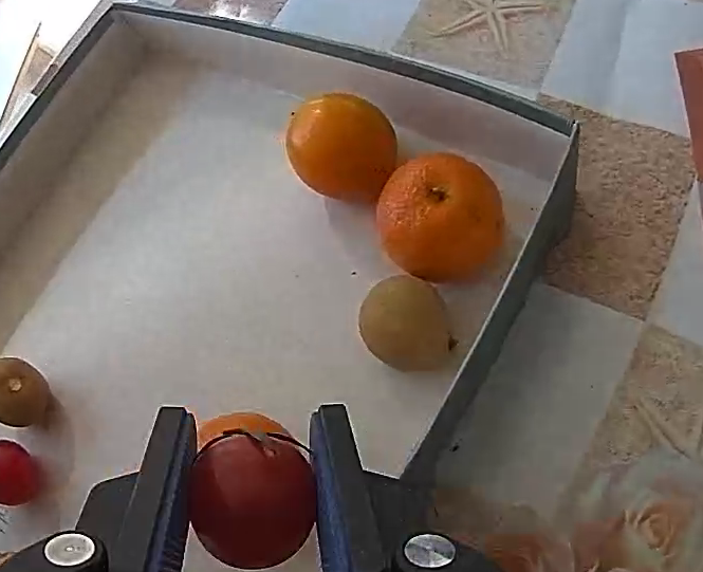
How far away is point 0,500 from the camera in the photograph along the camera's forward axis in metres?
0.193

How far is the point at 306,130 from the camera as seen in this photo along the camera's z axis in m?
0.199

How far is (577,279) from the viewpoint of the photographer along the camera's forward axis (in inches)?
7.43

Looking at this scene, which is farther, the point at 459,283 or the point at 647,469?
the point at 459,283

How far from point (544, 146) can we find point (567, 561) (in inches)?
4.62

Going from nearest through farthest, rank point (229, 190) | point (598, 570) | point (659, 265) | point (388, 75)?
point (598, 570)
point (659, 265)
point (388, 75)
point (229, 190)

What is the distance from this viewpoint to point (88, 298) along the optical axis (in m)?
0.234

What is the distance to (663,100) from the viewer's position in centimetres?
20.0

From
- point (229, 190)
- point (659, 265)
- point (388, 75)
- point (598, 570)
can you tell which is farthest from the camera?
point (229, 190)

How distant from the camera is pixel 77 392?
0.218 metres

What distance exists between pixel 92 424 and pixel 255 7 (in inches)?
7.62

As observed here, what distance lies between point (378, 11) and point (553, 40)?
7.4 centimetres

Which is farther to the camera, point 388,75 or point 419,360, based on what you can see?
point 388,75

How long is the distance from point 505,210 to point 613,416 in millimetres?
71

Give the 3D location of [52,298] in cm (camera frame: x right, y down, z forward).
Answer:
(-11.8, 0.6, 23.9)

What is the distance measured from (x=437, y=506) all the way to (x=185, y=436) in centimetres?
9.6

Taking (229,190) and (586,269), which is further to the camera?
(229,190)

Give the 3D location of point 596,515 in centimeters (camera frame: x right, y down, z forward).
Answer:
(6.8, 6.2, 16.2)

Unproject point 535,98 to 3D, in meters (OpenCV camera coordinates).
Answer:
(0.066, -0.064, 0.216)

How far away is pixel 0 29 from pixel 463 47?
5.004 feet

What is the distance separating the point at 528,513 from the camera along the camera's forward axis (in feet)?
0.552

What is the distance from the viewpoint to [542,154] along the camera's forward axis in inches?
7.45

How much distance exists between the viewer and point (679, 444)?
16.2 centimetres
